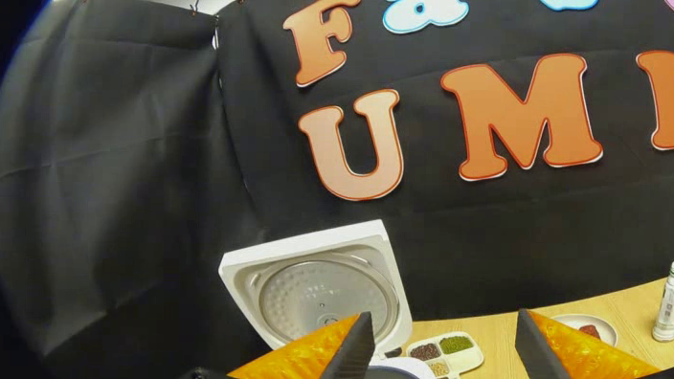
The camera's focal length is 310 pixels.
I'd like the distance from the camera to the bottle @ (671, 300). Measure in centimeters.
Somewhere near 24 cm.
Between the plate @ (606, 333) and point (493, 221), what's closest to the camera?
The plate @ (606, 333), by the look of it.
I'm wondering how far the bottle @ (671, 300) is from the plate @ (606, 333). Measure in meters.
0.17 m
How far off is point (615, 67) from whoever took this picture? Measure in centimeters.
Roughly 43 cm.
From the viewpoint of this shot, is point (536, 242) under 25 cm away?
No.
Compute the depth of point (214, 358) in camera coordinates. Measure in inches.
The camera is 30 in from point (214, 358).
